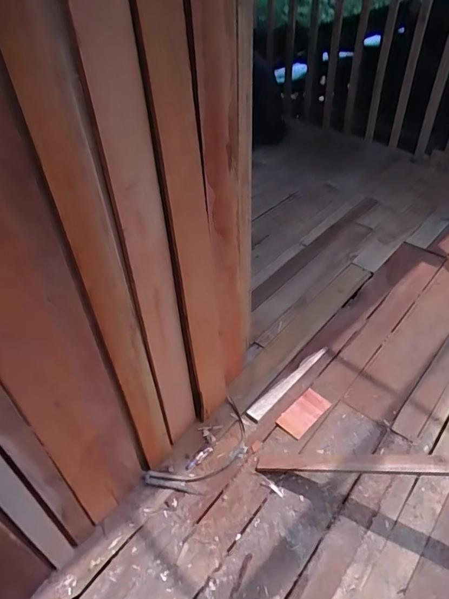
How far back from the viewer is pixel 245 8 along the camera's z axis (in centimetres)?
78.6

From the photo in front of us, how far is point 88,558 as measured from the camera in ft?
4.037

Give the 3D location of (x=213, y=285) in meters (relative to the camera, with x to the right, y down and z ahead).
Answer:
(-0.037, -0.045, 1.366)

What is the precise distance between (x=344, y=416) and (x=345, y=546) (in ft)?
1.401

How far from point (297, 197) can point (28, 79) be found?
79.99 inches

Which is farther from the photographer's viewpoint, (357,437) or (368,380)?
(368,380)

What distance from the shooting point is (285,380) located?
5.264 ft

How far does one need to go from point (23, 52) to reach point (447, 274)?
1.911 meters

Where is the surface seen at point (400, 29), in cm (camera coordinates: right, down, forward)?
(87.0, -133.2, 204.7)

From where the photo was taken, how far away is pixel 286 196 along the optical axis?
2603 millimetres

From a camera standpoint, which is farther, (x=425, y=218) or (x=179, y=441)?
(x=425, y=218)

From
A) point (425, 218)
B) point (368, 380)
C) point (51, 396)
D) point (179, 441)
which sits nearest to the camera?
point (51, 396)

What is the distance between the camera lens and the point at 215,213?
45.95 inches

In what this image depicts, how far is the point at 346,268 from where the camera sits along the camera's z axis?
6.656 feet

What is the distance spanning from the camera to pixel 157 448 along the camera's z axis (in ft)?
4.464

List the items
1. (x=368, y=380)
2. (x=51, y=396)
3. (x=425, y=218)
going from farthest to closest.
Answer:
1. (x=425, y=218)
2. (x=368, y=380)
3. (x=51, y=396)

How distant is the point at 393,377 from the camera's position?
161.3 cm

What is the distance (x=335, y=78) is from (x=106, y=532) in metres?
2.653

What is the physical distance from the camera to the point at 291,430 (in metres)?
1.496

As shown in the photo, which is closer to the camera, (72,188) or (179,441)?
(72,188)

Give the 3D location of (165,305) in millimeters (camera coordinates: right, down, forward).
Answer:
(-150, 14, 1056)

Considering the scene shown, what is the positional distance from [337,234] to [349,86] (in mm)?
921

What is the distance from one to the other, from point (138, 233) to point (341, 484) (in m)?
1.023
